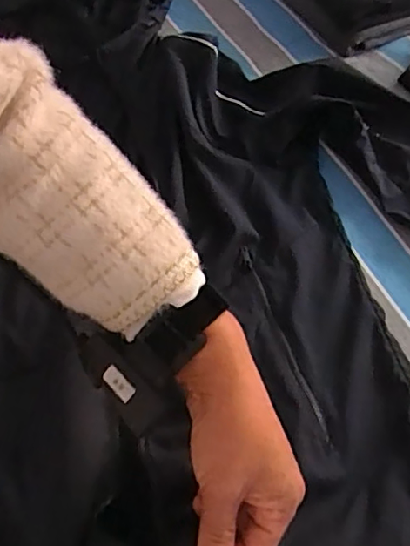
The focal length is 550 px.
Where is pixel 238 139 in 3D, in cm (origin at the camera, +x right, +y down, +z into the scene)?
(3.9, -15.8, 63.7)

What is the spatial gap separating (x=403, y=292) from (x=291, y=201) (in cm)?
15.1

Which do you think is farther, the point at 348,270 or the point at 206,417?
the point at 348,270

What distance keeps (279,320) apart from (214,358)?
0.214 metres

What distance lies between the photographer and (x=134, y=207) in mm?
339

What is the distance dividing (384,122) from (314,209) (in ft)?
0.445

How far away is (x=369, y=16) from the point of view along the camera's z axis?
683 mm

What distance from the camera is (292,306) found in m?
0.550

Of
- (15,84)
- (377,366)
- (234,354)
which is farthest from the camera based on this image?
(377,366)

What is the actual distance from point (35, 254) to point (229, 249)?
26.5 cm

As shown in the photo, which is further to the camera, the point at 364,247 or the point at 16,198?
the point at 364,247

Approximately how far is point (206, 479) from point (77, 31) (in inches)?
25.06

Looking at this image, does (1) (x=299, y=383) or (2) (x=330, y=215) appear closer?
(1) (x=299, y=383)

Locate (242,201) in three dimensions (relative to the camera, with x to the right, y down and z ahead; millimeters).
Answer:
(41, -79, 600)

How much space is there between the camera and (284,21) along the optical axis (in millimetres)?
758

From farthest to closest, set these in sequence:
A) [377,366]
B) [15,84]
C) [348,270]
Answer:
[348,270] > [377,366] > [15,84]

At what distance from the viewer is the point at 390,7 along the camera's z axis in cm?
69.3

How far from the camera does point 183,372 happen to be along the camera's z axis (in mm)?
355

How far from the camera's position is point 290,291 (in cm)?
55.8

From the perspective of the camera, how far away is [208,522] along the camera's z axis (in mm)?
340

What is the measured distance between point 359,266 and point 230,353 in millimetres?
275

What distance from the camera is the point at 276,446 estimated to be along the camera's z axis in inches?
13.63

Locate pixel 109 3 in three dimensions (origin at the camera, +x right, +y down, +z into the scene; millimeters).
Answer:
(-136, -381, 748)
